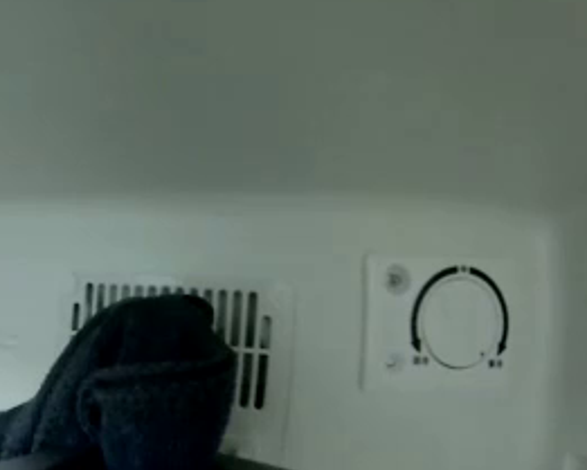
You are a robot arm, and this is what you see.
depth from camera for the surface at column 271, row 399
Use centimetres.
12.7 cm
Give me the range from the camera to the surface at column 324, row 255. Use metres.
0.141 m
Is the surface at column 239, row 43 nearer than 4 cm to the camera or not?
no
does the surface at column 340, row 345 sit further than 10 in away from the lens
no
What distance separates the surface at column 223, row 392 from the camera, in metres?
0.079 m
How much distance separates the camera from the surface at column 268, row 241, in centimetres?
13.9 cm
